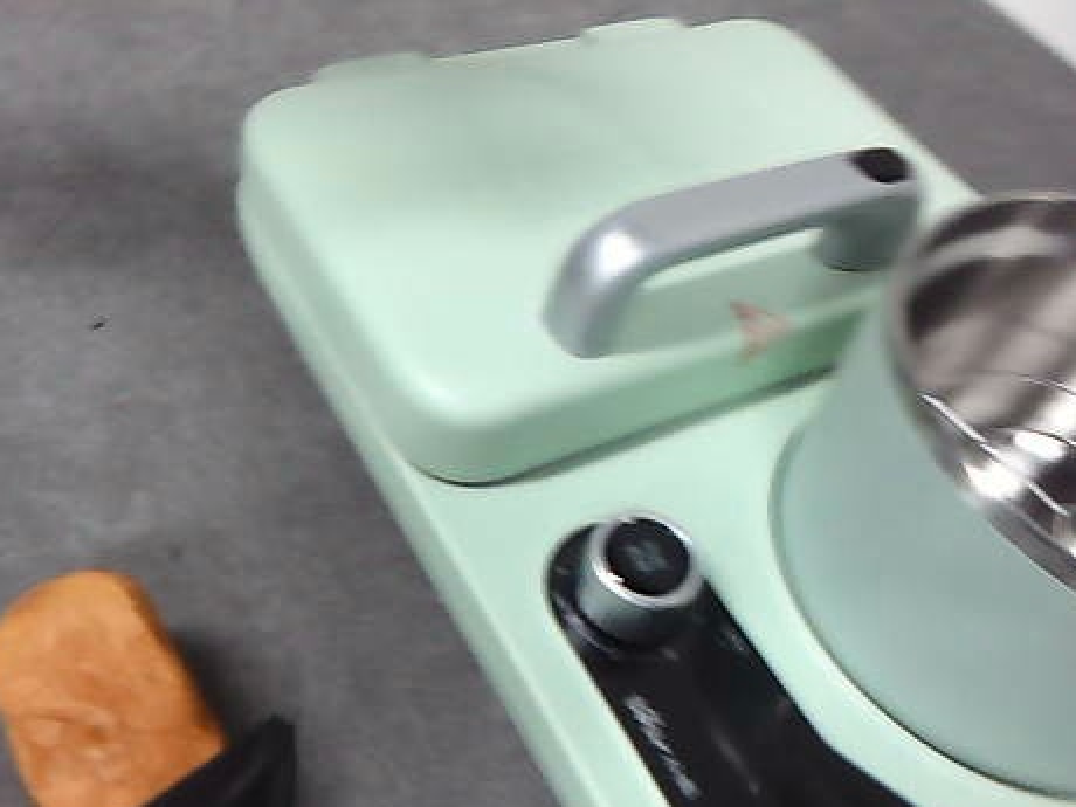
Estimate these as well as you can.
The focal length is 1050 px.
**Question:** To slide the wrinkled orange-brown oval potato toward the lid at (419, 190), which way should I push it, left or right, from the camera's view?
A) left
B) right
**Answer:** B)

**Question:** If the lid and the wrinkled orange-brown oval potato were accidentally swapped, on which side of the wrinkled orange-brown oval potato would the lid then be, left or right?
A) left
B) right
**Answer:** A)

